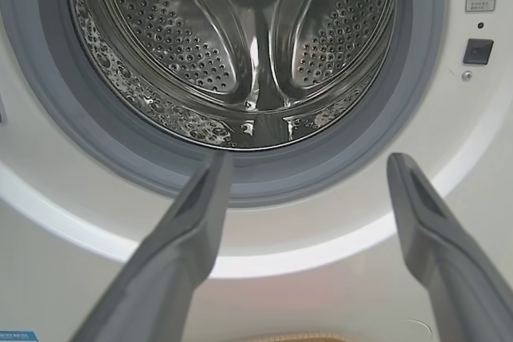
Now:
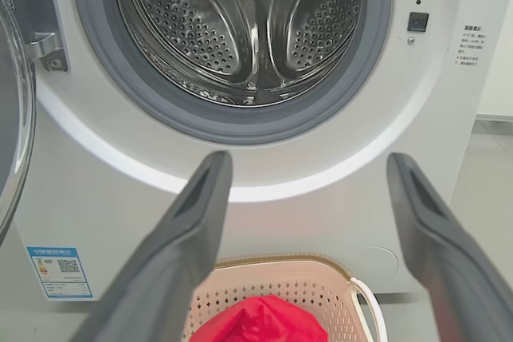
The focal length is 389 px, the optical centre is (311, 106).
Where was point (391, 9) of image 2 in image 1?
[443, 33]
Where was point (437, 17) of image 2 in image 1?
[505, 45]
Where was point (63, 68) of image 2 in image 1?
out of view
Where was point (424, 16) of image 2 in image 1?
[487, 44]
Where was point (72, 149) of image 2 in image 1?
[16, 222]
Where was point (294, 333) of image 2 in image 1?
out of view
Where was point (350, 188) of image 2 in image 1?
[379, 258]
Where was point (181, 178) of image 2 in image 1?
hidden
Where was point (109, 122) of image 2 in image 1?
[64, 184]
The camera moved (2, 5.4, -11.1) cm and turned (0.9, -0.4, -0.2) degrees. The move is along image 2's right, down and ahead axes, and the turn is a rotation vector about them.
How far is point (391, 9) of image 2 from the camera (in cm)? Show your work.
In image 1: (443, 33)
Lens distortion: small
With the camera's turn undone = (443, 33) rotated by (-0.9, 0.4, 0.2) degrees = (446, 40)
Parallax in x = 446 - 391 = 55 px
Pixels from centre = 446 - 311 = 135 px
Depth = (focal length · move right - pixels from centre · move ahead) / parallax = (389 · 2 - 135 · (-11.1)) / 55 = (778 - (-1498.5)) / 55 = 2276.5 / 55 = 41.4 cm
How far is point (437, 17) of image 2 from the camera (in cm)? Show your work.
In image 1: (505, 45)
Lens distortion: small
With the camera's turn undone = (505, 45) rotated by (-0.9, 0.4, 0.2) degrees = (508, 52)
Parallax in x = 508 - 437 = 71 px
Pixels from centre = 508 - 311 = 197 px
Depth = (focal length · move right - pixels from centre · move ahead) / parallax = (389 · 2 - 197 · (-11.1)) / 71 = (778 - (-2186.7)) / 71 = 2964.7 / 71 = 41.8 cm
